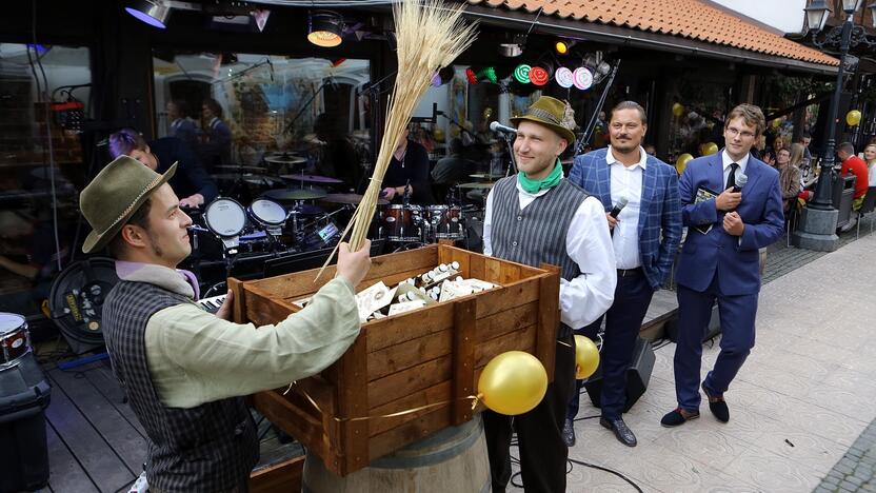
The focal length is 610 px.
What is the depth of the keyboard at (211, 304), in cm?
314.0
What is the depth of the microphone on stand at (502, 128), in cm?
436.3
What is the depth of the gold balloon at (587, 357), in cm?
289.1
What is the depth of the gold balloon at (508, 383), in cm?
197.9
